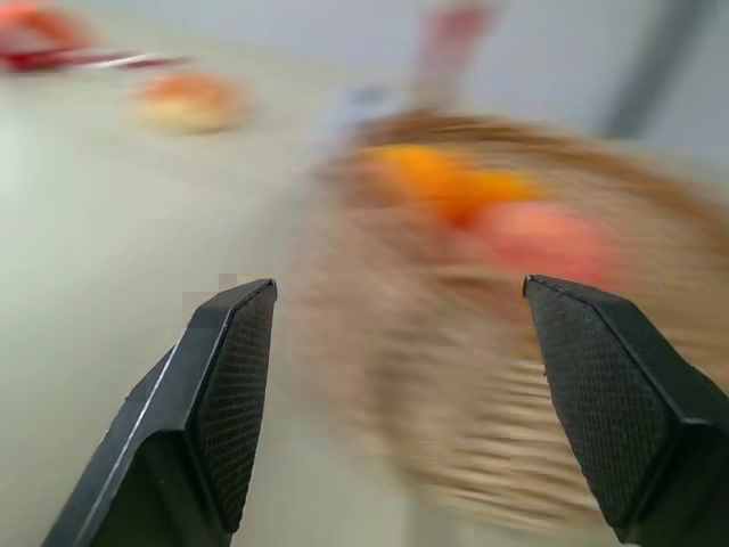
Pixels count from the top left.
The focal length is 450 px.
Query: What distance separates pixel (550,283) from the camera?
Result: 9.3 cm
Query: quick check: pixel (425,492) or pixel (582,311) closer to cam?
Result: Pixel (582,311)
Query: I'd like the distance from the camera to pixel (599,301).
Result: 7.7 cm
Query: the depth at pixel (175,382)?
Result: 6.2 cm
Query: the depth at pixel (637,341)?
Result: 6.8 cm
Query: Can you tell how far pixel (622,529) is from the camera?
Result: 6.8 cm
